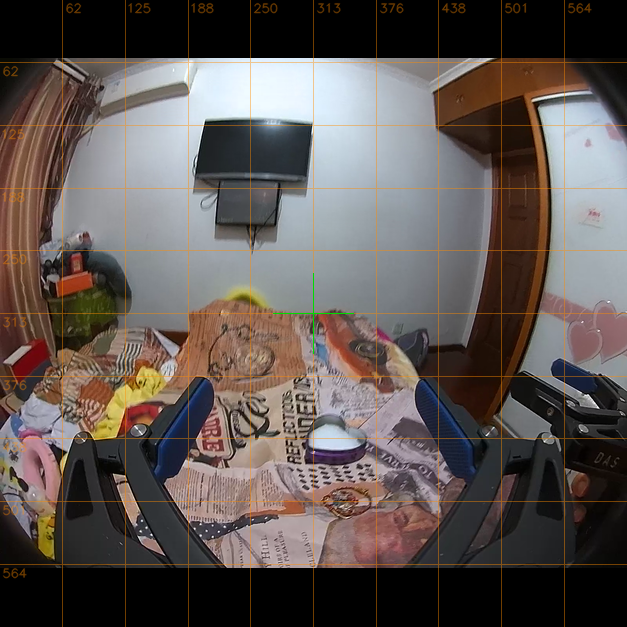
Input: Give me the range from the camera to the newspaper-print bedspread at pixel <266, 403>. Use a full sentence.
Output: From where the picture was taken, the newspaper-print bedspread at pixel <266, 403> is about 49.0 cm away.
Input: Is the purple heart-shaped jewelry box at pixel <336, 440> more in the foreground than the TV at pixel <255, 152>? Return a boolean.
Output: True
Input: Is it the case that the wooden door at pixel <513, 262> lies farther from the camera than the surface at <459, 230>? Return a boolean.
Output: False
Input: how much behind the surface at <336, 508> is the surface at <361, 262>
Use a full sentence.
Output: The range offset of the surface at <361, 262> beyond the surface at <336, 508> is 144.0 cm.
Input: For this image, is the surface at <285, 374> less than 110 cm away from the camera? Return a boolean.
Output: True
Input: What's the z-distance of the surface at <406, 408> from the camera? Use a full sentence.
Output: Measured from the camera, the surface at <406, 408> is 46.5 cm away.
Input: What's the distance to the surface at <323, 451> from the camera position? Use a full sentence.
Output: The picture puts the surface at <323, 451> at a depth of 31.7 cm.
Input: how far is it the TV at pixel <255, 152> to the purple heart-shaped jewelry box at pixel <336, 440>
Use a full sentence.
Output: The Euclidean distance from the TV at pixel <255, 152> to the purple heart-shaped jewelry box at pixel <336, 440> measures 154.9 cm.
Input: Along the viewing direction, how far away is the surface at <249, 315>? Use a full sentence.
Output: In camera coordinates, the surface at <249, 315> has a depth of 88.1 cm.
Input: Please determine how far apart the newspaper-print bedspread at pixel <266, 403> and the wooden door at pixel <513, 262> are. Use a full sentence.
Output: A string stretched from the newspaper-print bedspread at pixel <266, 403> to the wooden door at pixel <513, 262> would measure 210.2 cm.
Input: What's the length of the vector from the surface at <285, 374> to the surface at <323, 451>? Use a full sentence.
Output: A straight line from the surface at <285, 374> to the surface at <323, 451> would be 36.6 cm long.
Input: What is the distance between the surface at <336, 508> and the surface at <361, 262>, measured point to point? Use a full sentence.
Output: The vector from the surface at <336, 508> to the surface at <361, 262> has a length of 158.6 cm.
